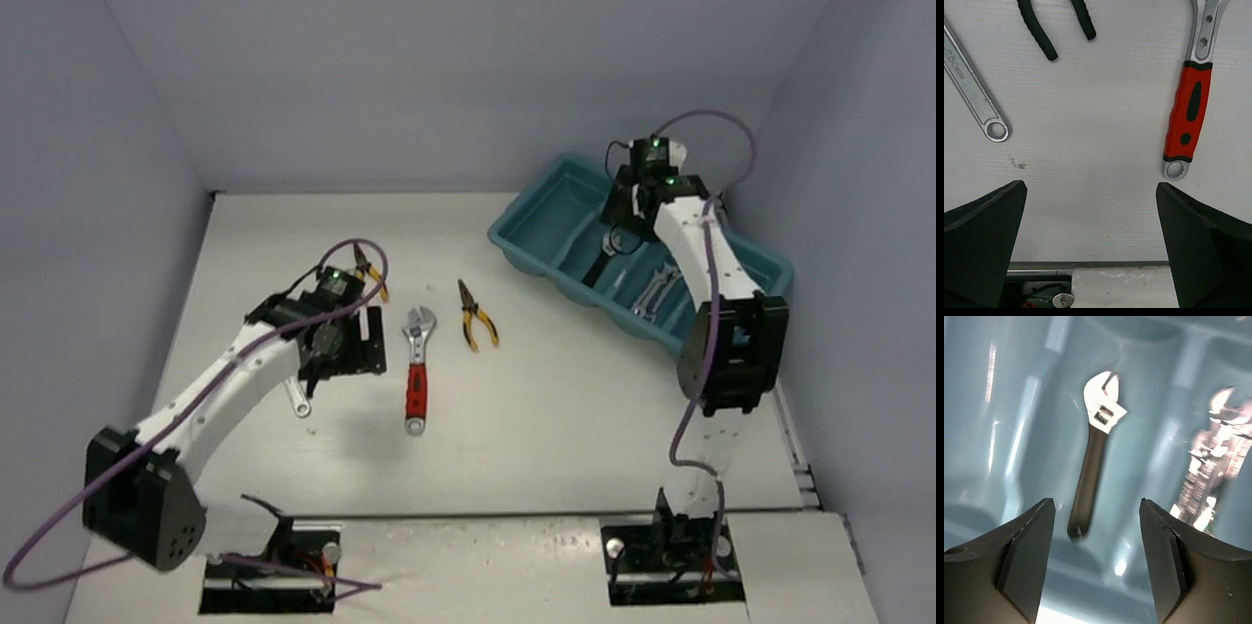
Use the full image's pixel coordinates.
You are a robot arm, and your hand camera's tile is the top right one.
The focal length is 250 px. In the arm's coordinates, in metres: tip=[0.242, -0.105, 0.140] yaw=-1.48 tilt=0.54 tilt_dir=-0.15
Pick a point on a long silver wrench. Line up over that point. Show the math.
Long silver wrench: at (958, 71)
Where the gripper would land: (1078, 132)
Gap right in the picture ~ -0.111 m
Gap up in the picture ~ 0.062 m
Picture right, in the arm's axes = (cos(yaw), sin(yaw)) = (cos(-1.48), sin(-1.48)) = (0.091, -0.996)
Picture up, in the arm's axes = (-sin(yaw), cos(yaw)) = (0.996, 0.091)
Move = gap right * picture right + gap up * picture up = -0.111 * (0.091, -0.996) + 0.062 * (0.996, 0.091) = (0.052, 0.116) m
New position = tip + move = (0.242, -0.105) + (0.052, 0.116) = (0.294, 0.011) m
Distance to move = sqrt(0.052**2 + 0.116**2) = 0.127 m
Lined up before the move (within 0.02 m)? 0.127 >= 0.02, so no
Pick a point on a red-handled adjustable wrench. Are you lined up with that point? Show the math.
Red-handled adjustable wrench: at (1189, 115)
Where the gripper would land: (1078, 132)
Gap right in the picture ~ 0.115 m
Gap up in the picture ~ 0.018 m
Picture right, in the arm's axes = (cos(yaw), sin(yaw)) = (cos(-1.48), sin(-1.48)) = (0.091, -0.996)
Picture up, in the arm's axes = (-sin(yaw), cos(yaw)) = (0.996, 0.091)
Move = gap right * picture right + gap up * picture up = 0.115 * (0.091, -0.996) + 0.018 * (0.996, 0.091) = (0.028, -0.113) m
New position = tip + move = (0.242, -0.105) + (0.028, -0.113) = (0.270, -0.218) m
Distance to move = sqrt(0.028**2 + (-0.113)**2) = 0.116 m
Lined up (within 0.02 m)? 0.116 >= 0.02, so no
